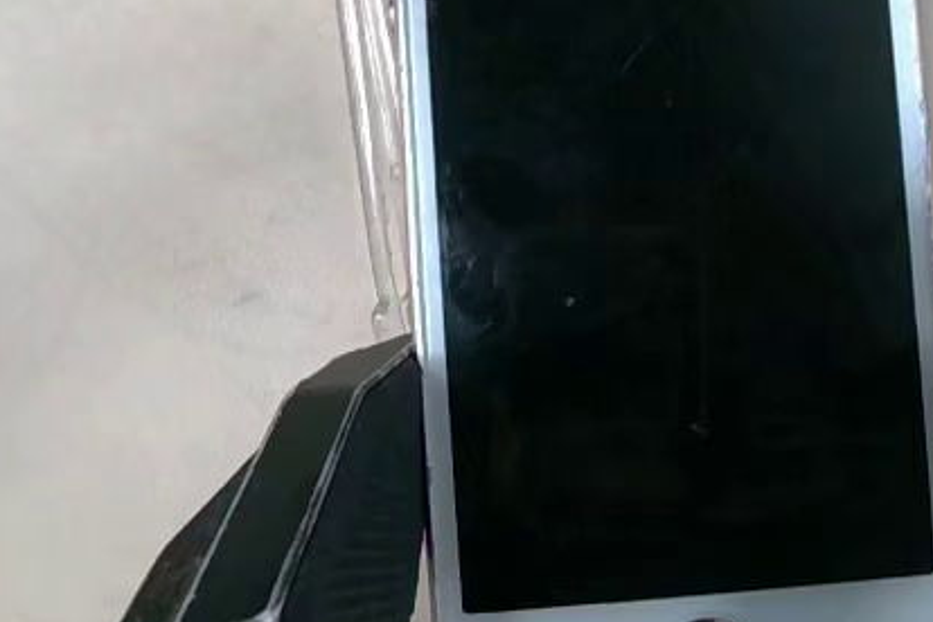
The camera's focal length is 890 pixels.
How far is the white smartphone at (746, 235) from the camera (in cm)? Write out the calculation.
Physical size ≈ 5.3 cm
Edge pixels: (412, 258), (931, 223)
Size in the image = √((931 − 412)² + (258 − 223)²) = 520 px
Depth = focal length × physical size / size in the image = 890 × 5.3 / 520 = 9.1 cm
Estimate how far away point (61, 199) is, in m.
0.11
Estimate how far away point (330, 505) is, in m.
0.07
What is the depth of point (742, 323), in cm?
9.0
